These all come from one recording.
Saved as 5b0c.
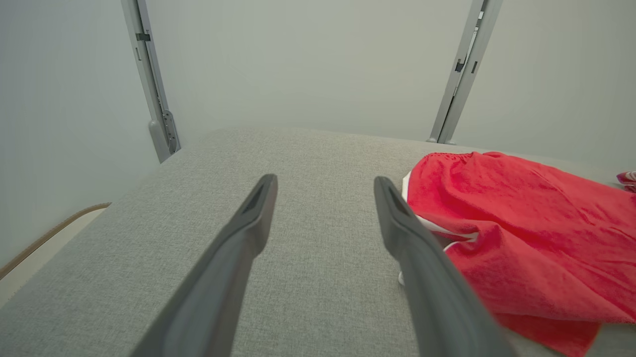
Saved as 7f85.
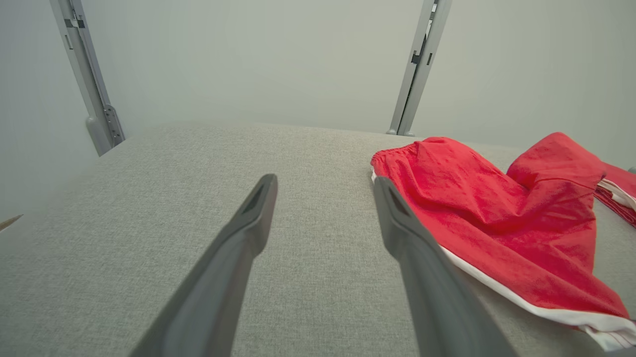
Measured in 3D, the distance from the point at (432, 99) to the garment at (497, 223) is 67 cm.
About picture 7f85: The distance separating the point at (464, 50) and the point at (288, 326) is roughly 87 cm.
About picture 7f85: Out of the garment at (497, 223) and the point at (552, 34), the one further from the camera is the point at (552, 34).
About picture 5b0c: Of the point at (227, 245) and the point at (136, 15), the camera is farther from the point at (136, 15).
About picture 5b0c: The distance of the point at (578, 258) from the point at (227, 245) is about 28 cm.
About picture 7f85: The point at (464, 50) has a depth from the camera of 72 cm.
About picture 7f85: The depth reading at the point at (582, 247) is 21 cm.
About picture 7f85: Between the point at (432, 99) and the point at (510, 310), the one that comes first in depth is the point at (510, 310).
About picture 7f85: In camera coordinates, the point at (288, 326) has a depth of 18 cm.
